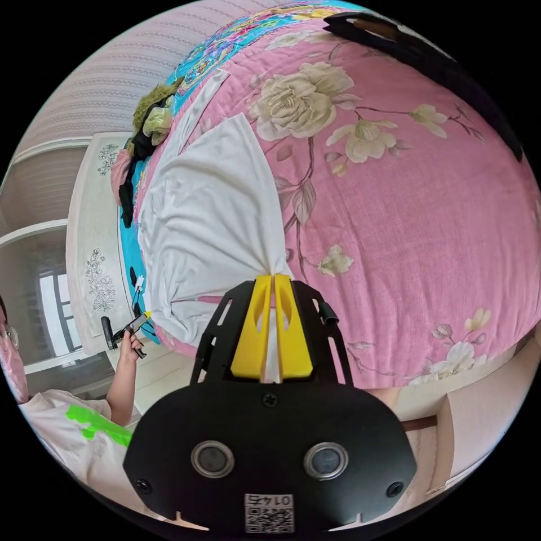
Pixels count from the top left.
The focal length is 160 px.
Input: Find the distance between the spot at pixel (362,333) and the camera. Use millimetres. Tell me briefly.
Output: 158 millimeters or so.
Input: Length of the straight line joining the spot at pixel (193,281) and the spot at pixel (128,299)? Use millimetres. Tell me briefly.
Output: approx 910 millimeters
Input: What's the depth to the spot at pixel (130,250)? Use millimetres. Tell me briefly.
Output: 728 millimeters.
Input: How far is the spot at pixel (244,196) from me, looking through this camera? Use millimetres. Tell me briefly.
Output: Close to 212 millimeters.
